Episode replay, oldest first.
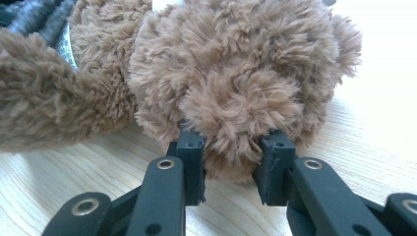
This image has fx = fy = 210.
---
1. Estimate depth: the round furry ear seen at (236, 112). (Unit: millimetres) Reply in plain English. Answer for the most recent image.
The depth is 81 millimeters.
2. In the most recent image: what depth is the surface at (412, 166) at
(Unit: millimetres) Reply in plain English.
Roughly 129 millimeters.
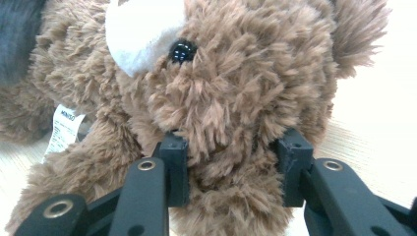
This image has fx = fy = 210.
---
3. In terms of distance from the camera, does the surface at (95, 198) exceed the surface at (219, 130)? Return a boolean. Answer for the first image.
false
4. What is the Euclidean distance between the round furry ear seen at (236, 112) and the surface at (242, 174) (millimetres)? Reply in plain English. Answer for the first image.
26 millimeters or so.
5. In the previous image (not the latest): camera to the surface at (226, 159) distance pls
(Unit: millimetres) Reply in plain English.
The camera is 85 millimeters from the surface at (226, 159).
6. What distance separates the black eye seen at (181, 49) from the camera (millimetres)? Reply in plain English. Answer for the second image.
76 millimeters, roughly.
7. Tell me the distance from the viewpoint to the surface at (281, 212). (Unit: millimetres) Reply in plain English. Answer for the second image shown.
It's about 77 millimeters away.
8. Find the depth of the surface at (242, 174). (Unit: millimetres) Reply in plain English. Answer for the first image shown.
87 millimeters from the camera.
